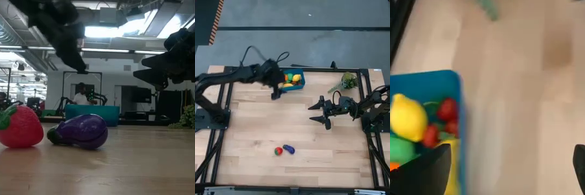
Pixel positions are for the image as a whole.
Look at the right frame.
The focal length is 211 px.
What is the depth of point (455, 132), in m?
0.262
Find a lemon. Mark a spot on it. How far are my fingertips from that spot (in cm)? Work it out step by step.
Where the fingertips would meet: pixel (513, 153), depth ≈ 11.0 cm
Lemon: pixel (407, 117), depth ≈ 24.6 cm
Forward = object depth - fingertip depth = 24.6 - 11.0 = 13.6 cm
Right of the fingertips ≈ -11.3 cm
Down from the fingertips ≈ -1.8 cm
Distance = √(forward² + right² + down²) = √(13.6² + (-11.3)² + (-1.8)²) = 17.8 cm
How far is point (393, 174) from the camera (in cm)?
7.1
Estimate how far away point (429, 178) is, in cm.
7.9
